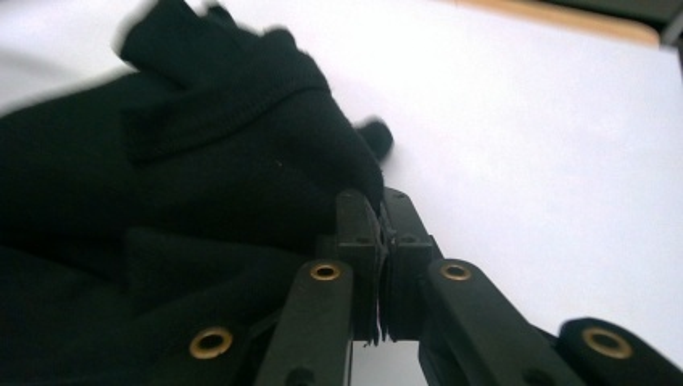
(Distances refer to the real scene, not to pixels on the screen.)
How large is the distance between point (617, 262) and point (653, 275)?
1.5 centimetres

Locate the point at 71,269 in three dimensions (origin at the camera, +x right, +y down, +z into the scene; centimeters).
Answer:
(-12.3, 3.5, 15.8)

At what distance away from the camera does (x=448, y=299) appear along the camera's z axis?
0.062 m

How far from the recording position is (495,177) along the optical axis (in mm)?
208

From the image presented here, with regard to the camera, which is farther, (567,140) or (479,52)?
(479,52)

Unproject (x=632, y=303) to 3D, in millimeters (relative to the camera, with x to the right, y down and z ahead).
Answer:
(134, 51, 159)

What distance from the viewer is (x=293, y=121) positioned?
130 mm

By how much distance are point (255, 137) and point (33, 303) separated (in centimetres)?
11.3

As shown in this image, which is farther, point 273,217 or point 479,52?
point 479,52

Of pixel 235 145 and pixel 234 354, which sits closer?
pixel 234 354

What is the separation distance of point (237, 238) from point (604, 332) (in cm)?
11.4

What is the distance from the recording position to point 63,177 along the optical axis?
14.9cm

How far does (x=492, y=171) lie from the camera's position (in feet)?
0.695

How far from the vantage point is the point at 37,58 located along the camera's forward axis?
0.281 meters

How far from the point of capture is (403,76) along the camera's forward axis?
277mm

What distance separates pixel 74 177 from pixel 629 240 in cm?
26.8

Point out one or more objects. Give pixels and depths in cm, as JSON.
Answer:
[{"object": "cloth", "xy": [200, 161], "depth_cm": 13.8}]

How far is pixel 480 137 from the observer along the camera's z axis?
0.232 m
